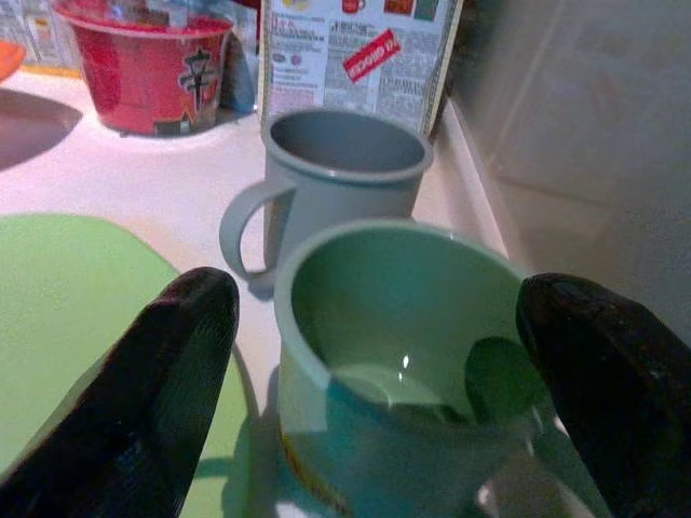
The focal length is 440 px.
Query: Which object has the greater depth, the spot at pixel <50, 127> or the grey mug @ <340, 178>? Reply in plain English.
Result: Probably the spot at pixel <50, 127>.
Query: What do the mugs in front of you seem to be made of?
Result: Probably plastic
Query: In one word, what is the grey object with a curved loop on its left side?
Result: Mug
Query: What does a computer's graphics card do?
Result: It processes and produces the images that are shown on the screen.
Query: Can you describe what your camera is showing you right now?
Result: I see a pale countertop with a green mug between my dark gripper fingers and a grey mug just behind it. A flat, light green object with a rounded corner lies on the left. Further back are a red tub with a black printed character and a panel covered in small print with a red label.
